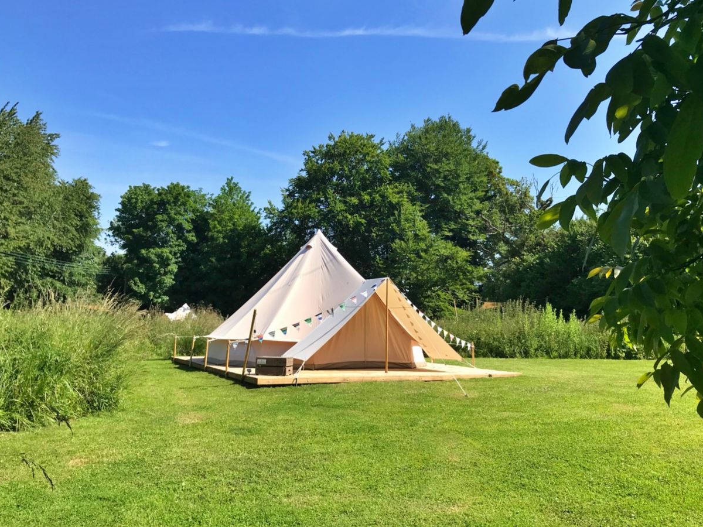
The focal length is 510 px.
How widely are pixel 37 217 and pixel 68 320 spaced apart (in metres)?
21.3

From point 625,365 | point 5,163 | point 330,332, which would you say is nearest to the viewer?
point 330,332

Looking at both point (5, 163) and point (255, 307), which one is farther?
point (5, 163)

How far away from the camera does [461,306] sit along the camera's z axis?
2505 centimetres

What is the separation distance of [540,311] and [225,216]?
823 inches

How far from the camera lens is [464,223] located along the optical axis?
28208 millimetres

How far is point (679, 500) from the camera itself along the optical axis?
311 cm

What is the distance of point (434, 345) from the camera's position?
937 centimetres

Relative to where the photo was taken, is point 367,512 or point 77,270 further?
point 77,270

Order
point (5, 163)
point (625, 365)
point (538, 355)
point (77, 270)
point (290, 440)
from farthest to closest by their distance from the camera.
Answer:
point (77, 270), point (5, 163), point (538, 355), point (625, 365), point (290, 440)

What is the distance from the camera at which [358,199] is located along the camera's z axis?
25.0 meters

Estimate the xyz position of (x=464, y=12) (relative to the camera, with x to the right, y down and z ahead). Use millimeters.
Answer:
(146, -324, 661)

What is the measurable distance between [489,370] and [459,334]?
19.2 ft

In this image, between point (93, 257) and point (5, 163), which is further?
point (93, 257)

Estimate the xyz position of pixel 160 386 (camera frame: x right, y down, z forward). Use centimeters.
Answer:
(-287, 185, 764)

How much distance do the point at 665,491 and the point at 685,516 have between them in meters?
0.40

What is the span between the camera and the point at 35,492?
10.6 ft

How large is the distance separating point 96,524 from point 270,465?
1.29 meters

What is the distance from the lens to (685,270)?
1257mm

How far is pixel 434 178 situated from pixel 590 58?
2764 centimetres

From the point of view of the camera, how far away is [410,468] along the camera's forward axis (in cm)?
373

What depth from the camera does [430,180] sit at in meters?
27.8

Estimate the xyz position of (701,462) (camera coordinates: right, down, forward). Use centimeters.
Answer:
(260, 148, 381)
